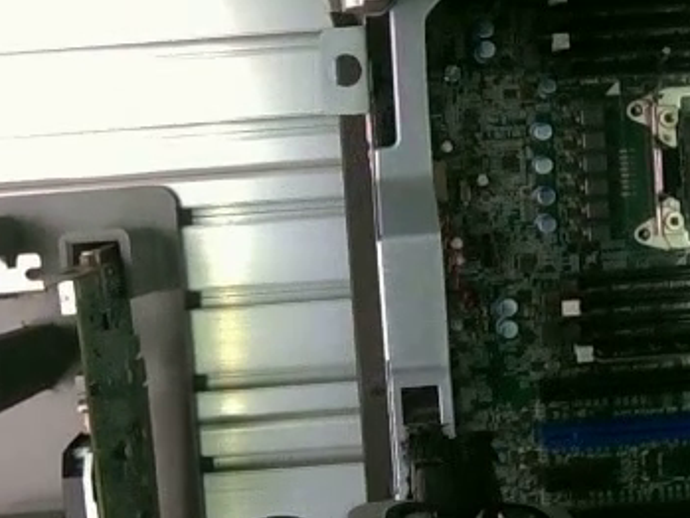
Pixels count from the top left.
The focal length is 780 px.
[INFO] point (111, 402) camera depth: 32 centimetres.
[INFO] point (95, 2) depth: 37 centimetres.
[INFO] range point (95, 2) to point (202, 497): 24 centimetres.
